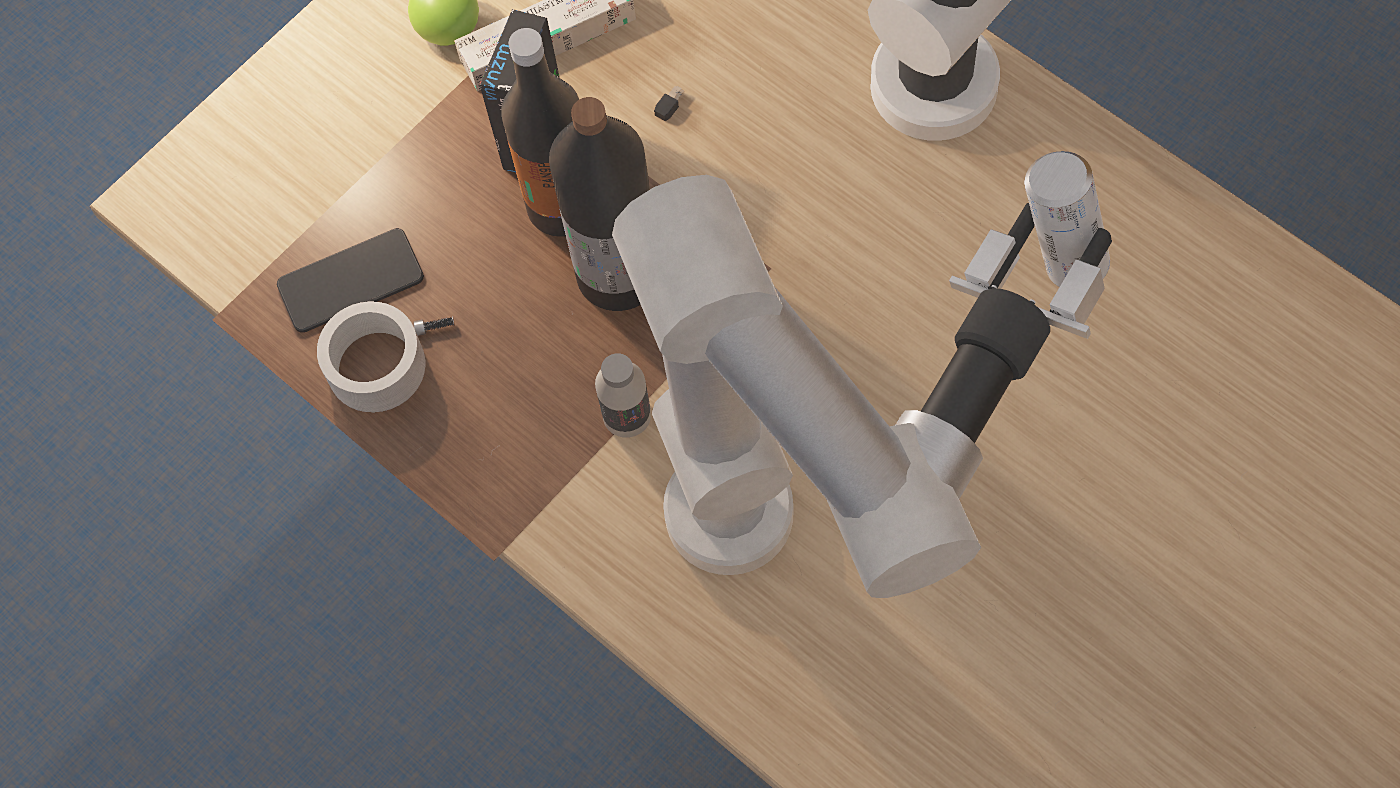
**Question:** Is the plug at pixel (668, 104) in excess of 400 centimeters from the lens? Format: JSON
**Answer:** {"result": false}

**Question:** From where this photo was taken, how far away is the bottle at pixel (536, 127) in centimetres? No need to be exact. Format: JSON
**Answer:** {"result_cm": 189}

**Question:** i need the depth for pixel (145, 189)
I need it in centimetres. No need to be exact. Format: JSON
**Answer:** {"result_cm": 213}

**Question:** Estimate the distance from the camera to pixel (833, 130). I need it in centimetres. No need to be exact. Format: JSON
**Answer:** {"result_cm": 211}

**Question:** Distance of pixel (735, 543) from the lens in centimetres? No need to be exact. Format: JSON
**Answer:** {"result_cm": 190}

**Question:** Estimate the true distance between the plug at pixel (668, 104) and the bottle at pixel (536, 127). I need it in centimetres. No need to be exact. Format: JSON
**Answer:** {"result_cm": 26}

**Question:** How far back from the lens is pixel (754, 554) in centimetres? No need to be exact. Format: JSON
**Answer:** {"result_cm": 189}

